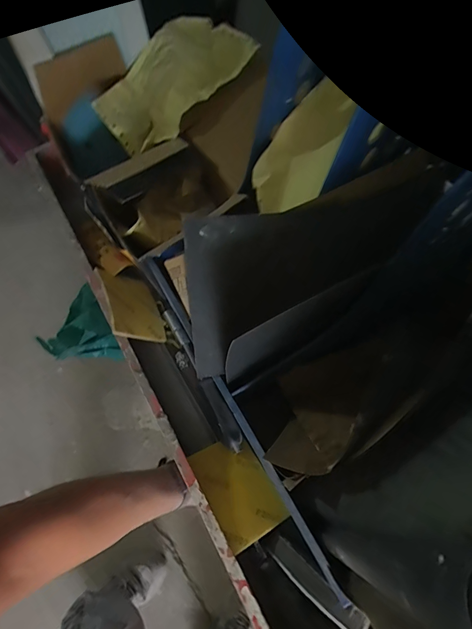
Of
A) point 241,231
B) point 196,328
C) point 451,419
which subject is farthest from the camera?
point 196,328

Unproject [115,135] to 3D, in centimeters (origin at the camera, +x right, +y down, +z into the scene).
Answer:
(-15.1, -22.3, 45.1)

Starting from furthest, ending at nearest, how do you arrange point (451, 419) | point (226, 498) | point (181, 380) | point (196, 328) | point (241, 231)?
point (181, 380) → point (226, 498) → point (196, 328) → point (241, 231) → point (451, 419)

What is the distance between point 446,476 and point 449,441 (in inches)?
0.84

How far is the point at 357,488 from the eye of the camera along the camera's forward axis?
263mm

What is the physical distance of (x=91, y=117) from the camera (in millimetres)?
507

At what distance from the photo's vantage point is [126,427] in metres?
1.060

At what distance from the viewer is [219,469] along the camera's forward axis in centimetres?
37.6

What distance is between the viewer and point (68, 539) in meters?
0.313

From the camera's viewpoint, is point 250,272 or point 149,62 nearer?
point 250,272

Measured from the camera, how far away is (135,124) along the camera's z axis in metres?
0.472

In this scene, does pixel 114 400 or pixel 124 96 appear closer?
pixel 124 96

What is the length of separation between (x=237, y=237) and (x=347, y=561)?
234mm

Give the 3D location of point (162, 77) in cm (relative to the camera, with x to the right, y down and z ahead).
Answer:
(-9.6, -31.1, 47.3)

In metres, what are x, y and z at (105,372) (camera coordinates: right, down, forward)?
(-0.447, 0.198, 1.235)

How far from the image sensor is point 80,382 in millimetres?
1243

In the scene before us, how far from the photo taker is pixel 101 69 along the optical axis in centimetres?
47.1

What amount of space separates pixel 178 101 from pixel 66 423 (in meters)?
1.331

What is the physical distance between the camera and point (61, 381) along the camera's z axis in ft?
4.091

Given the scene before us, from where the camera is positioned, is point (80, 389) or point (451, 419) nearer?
point (451, 419)

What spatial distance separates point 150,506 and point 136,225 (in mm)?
323

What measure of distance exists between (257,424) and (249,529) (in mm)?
104

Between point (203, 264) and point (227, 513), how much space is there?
0.241m
